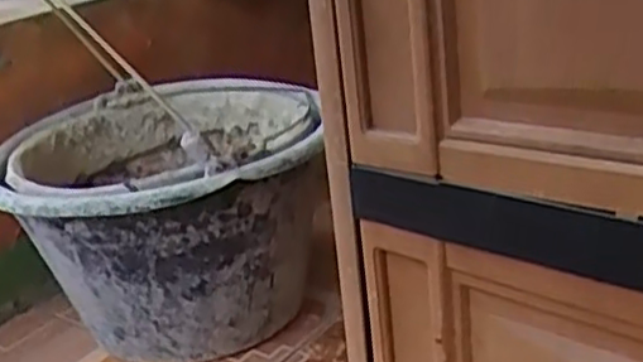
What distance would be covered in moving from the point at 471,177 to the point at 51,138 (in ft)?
1.637

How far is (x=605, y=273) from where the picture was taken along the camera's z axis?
35.0 cm

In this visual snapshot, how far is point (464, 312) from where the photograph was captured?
42.4cm

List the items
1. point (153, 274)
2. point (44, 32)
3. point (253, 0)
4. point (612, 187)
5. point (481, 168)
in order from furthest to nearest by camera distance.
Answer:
point (253, 0) → point (44, 32) → point (153, 274) → point (481, 168) → point (612, 187)

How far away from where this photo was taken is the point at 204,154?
0.606 m

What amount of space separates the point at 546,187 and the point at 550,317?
71mm

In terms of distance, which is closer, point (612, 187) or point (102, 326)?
point (612, 187)

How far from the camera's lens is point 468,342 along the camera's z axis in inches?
17.04

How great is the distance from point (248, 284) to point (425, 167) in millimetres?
324

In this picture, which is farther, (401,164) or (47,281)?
(47,281)

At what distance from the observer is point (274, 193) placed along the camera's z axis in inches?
25.99

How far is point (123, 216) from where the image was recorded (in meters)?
0.595

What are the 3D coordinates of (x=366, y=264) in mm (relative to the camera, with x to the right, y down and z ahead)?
(25, 46, 454)

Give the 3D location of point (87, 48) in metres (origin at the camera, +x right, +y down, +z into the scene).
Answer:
(-0.227, -0.129, 0.796)

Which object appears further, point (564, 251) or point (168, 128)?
point (168, 128)

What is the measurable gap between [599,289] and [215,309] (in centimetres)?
38.9

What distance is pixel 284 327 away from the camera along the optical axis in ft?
2.399

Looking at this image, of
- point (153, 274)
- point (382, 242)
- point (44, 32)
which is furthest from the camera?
point (44, 32)

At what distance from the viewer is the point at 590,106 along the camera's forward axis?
1.094 feet

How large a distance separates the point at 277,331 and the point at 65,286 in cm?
18.7

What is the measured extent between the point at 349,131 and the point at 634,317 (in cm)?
16.4

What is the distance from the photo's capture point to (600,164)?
33.7 centimetres

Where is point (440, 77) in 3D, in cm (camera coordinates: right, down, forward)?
(5.4, -4.7, 37.4)
